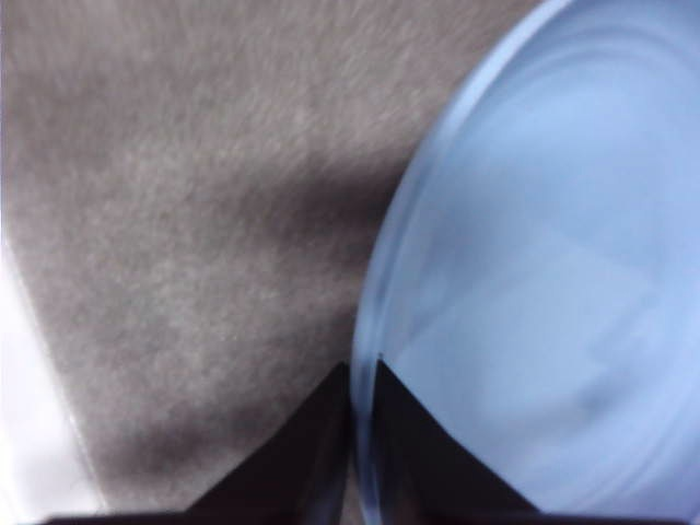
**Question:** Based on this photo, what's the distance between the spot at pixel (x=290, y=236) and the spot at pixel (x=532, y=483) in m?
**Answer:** 0.104

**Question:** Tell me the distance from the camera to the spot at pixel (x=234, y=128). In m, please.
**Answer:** 0.130

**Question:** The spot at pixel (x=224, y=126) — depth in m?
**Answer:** 0.130

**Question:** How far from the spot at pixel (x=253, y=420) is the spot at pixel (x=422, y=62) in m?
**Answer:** 0.115

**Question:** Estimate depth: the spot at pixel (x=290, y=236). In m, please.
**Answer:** 0.139

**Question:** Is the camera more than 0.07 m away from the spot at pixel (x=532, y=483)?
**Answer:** yes

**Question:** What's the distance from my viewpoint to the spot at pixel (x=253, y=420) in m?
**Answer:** 0.142

